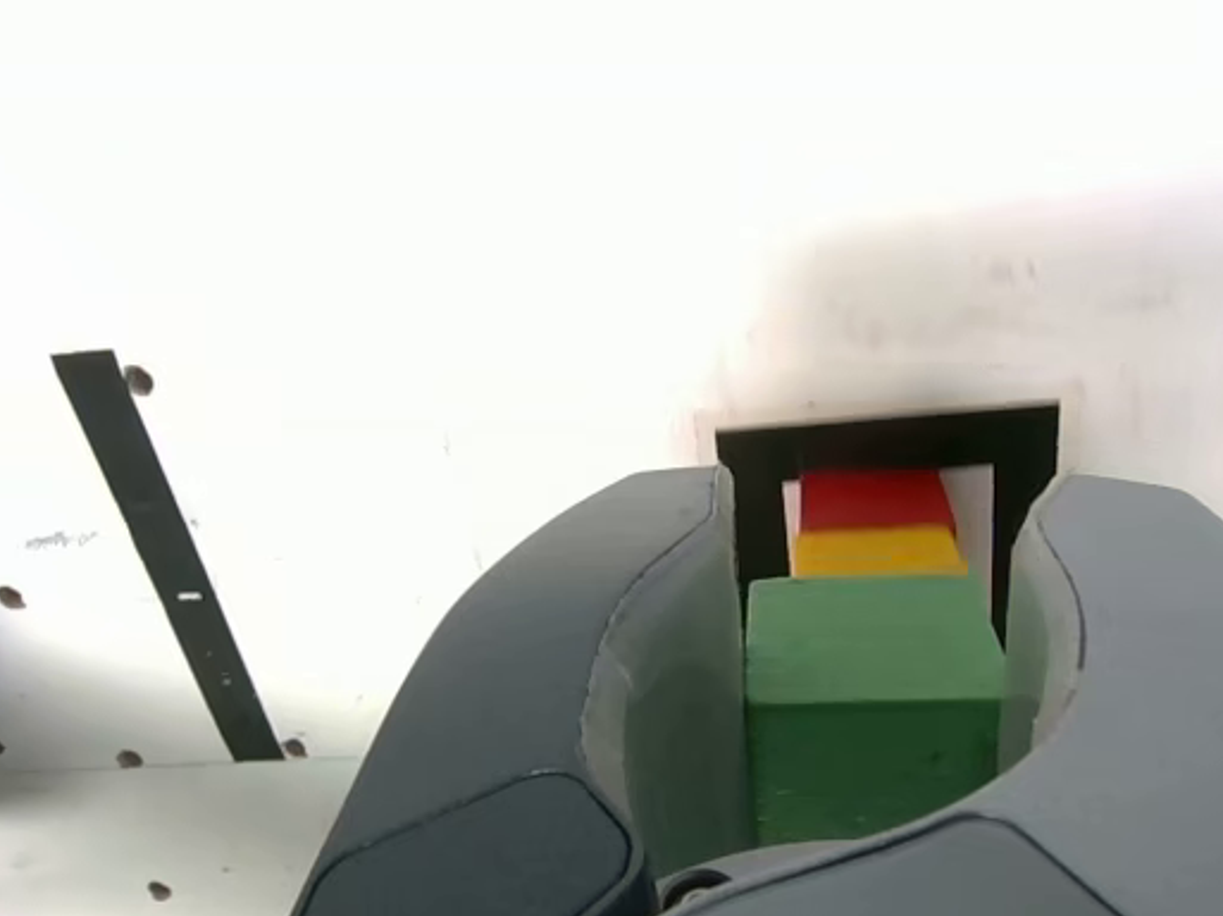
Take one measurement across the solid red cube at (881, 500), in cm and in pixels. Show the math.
Physical size ~ 3.9 cm
Edges: (802, 500), (947, 500)
Apparent size = 947 - 802 = 145 px
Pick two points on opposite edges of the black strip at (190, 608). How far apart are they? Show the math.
Physical size ~ 14.7 cm
Edges: (81, 354), (256, 759)
Apparent size = sqrt((256 - 81)**2 + (759 - 354)**2) = 441 px
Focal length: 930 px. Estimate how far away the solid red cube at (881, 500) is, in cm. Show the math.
Distance = focal length * physical size / apparent size = 930 * 3.9 / 145 = 25.0 cm
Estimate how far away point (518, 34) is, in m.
0.23
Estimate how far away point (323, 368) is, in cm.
26.6
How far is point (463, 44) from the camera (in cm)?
22.7
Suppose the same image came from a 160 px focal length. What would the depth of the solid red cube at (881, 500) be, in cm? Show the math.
Distance = focal length * physical size / apparent size = 160 * 3.9 / 145 = 4.3 cm
